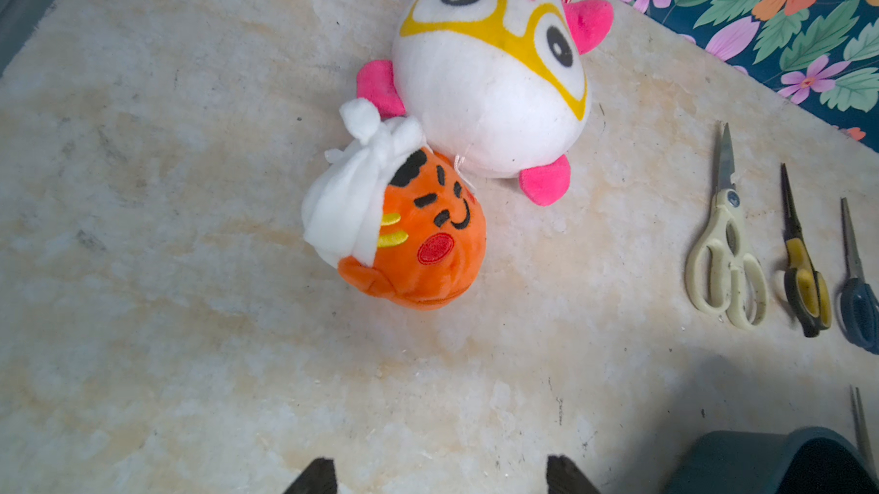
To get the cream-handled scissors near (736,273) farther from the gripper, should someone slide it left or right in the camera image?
right
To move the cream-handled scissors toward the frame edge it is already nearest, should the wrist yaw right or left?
left
